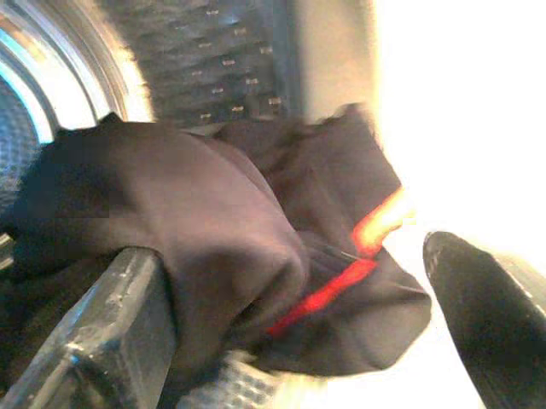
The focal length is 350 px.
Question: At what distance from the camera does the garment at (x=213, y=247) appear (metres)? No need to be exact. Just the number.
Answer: 0.09

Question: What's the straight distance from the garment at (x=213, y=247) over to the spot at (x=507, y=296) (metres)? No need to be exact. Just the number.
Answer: 0.06

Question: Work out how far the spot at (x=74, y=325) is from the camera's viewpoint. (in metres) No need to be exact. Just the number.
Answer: 0.06

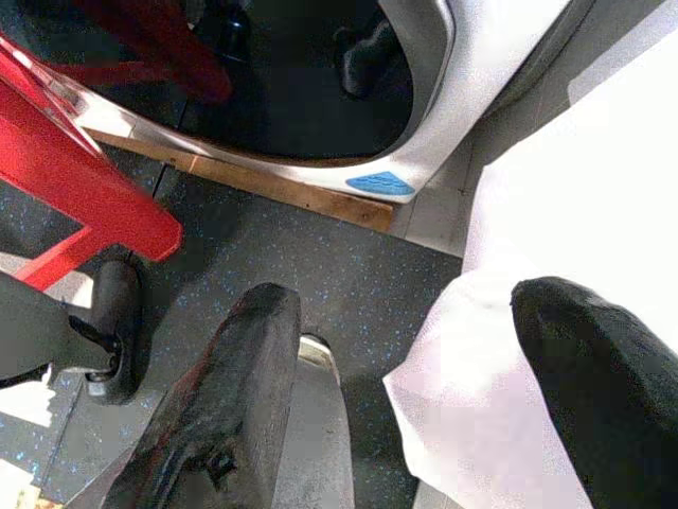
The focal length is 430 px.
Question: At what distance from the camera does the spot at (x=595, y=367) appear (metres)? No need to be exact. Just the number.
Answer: 0.07

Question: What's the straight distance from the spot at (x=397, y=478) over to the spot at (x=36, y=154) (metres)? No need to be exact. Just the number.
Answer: 0.58

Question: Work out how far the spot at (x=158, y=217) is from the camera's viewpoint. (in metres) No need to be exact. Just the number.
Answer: 0.57

